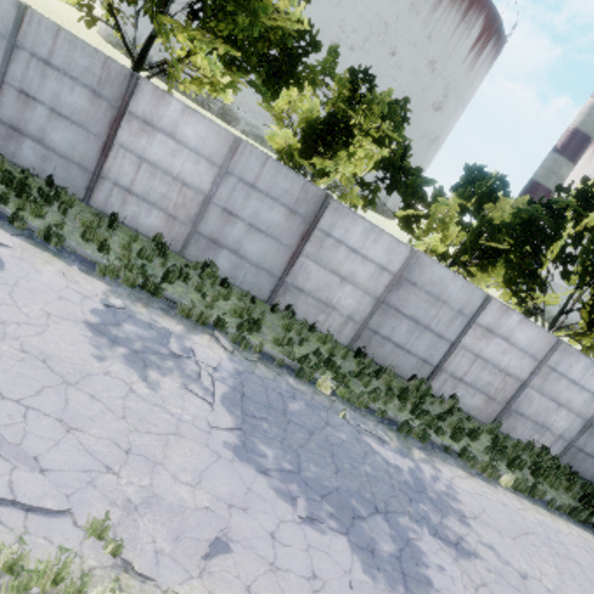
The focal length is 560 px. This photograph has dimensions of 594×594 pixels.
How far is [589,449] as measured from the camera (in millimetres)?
18603

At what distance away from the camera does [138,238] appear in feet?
52.4

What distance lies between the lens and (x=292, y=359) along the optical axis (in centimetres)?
1410

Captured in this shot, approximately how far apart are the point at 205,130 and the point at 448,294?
840cm

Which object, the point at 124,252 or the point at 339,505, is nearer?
the point at 339,505

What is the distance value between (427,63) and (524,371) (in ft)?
228

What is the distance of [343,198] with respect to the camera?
2308 cm

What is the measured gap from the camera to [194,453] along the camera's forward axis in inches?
336

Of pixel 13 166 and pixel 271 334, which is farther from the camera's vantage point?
pixel 13 166

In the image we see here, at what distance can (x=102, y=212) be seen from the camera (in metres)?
16.7

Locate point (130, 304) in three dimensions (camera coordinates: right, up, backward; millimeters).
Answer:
(-3500, -256, -12177)

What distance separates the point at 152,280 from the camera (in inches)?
522

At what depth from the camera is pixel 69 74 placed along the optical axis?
51.3 feet

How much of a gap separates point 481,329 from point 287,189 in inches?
290

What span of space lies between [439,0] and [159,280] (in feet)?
242

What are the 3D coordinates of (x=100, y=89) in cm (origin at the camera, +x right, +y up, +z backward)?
(-500, 516, -1570)

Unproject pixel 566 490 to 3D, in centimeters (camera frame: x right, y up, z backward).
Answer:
(857, -613, -1653)

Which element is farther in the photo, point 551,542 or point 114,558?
point 551,542

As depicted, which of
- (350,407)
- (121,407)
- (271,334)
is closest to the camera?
(121,407)

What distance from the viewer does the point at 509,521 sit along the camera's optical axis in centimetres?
1234

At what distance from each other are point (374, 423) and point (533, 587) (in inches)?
197

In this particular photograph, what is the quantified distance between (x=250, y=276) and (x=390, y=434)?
21.5ft

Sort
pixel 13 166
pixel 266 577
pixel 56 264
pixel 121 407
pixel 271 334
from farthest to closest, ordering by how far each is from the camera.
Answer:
pixel 13 166, pixel 271 334, pixel 56 264, pixel 121 407, pixel 266 577
